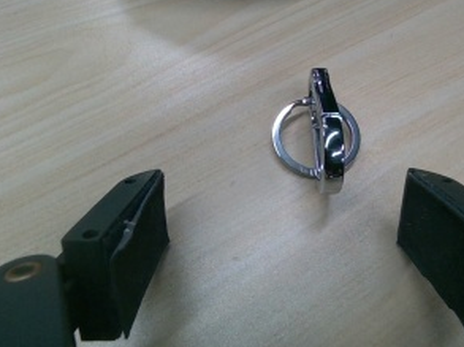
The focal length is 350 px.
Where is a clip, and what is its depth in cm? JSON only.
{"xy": [334, 157], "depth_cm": 9.4}
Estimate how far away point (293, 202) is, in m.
0.113
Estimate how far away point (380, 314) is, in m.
0.096
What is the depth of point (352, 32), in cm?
15.2
